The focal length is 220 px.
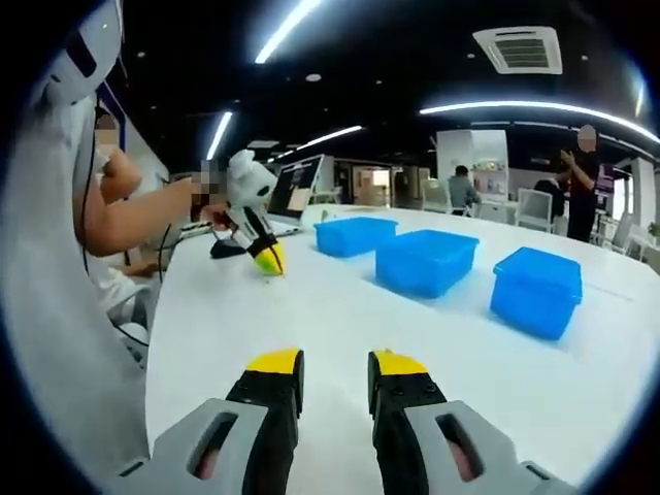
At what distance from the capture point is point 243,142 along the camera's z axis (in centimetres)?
462.1

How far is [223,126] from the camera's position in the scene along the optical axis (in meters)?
3.654

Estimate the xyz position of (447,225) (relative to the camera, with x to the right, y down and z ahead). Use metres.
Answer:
(0.420, -0.089, 0.742)

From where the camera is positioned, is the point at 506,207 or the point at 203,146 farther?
the point at 203,146

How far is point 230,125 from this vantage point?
3.734 metres

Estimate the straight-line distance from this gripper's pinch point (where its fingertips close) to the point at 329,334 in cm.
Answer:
8.2

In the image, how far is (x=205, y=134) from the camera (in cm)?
382.5

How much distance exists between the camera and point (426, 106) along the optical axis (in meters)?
3.135

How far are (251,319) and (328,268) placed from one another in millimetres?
177

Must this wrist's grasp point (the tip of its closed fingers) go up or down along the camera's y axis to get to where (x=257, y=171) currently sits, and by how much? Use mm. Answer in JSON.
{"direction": "up", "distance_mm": 174}

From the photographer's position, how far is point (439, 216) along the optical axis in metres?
0.956

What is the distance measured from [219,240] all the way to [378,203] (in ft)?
14.005

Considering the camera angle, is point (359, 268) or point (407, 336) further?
point (359, 268)

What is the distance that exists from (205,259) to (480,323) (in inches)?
21.18

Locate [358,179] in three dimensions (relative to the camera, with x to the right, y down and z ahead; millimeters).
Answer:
(491, -1478, 4493)

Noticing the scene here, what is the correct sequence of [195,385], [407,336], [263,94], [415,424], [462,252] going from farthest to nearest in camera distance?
[263,94] > [462,252] > [407,336] > [195,385] > [415,424]

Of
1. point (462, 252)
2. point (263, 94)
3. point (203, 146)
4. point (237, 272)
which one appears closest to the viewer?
point (462, 252)

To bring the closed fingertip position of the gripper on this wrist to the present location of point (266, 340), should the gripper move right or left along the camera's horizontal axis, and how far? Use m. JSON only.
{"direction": "left", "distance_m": 0.078}

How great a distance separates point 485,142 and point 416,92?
1510 mm

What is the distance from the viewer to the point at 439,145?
4.204 m

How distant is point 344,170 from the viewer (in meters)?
4.537

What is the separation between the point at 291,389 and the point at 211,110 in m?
4.560

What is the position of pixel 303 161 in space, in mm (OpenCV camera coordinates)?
(-117, -323, 754)

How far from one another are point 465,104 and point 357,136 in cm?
244.2

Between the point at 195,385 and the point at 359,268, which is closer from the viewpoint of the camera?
the point at 195,385

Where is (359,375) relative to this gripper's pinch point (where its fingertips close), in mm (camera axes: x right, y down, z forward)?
(7, 44, 21)

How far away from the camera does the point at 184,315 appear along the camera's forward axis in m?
0.223
